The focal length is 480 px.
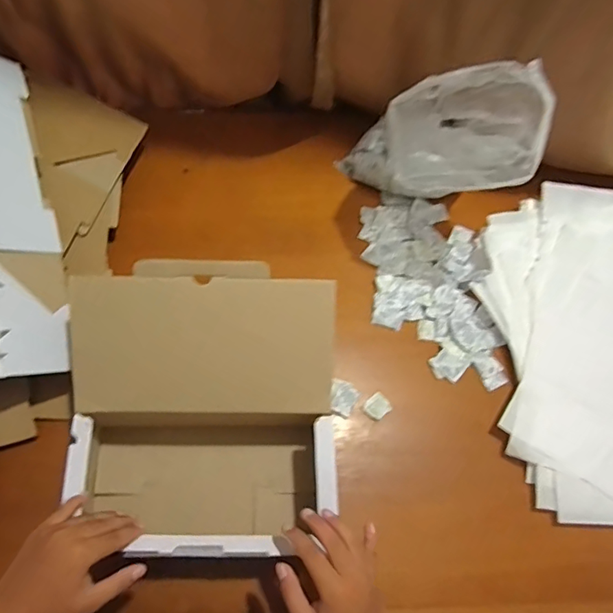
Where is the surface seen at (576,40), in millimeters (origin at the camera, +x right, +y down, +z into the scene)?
(293, -286, 592)

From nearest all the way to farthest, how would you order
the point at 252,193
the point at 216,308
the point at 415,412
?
the point at 216,308
the point at 415,412
the point at 252,193

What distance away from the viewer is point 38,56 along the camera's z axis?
74.5cm

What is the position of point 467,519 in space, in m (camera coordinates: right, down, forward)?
(0.199, 0.265, 0.583)

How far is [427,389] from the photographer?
648 millimetres

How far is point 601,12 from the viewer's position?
0.56 metres

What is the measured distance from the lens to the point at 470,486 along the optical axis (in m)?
0.60

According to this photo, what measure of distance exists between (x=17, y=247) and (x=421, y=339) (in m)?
0.53

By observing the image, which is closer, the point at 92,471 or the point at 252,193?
the point at 92,471

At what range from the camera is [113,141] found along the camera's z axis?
2.281ft

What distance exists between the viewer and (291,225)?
0.74 meters

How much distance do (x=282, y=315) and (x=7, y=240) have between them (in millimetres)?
330

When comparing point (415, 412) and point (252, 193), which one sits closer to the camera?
point (415, 412)

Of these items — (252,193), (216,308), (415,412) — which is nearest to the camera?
(216,308)

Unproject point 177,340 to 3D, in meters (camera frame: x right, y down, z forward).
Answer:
(-0.142, 0.039, 0.512)

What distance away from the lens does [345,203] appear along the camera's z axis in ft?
2.51

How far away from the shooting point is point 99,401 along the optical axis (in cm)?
50.2

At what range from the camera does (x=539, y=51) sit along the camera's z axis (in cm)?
62.2

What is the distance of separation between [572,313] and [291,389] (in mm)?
423

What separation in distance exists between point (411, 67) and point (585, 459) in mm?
565

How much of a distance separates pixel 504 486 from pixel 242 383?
14.09 inches

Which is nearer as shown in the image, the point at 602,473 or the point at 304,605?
the point at 304,605

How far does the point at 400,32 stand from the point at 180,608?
30.37 inches
